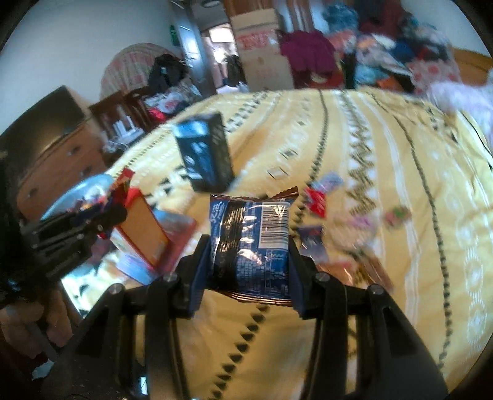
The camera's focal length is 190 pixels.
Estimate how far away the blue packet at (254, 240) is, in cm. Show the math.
Real span ≈ 4.6 cm
Edges: (210, 237), (287, 243)
Span in the image = sqrt((287 - 210)^2 + (243 - 237)^2) = 77 px
Depth = focal length * real span / span in the image = 190 * 4.6 / 77 = 11.4 cm
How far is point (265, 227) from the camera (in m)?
0.110
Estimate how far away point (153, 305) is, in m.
0.059
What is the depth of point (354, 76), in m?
1.150
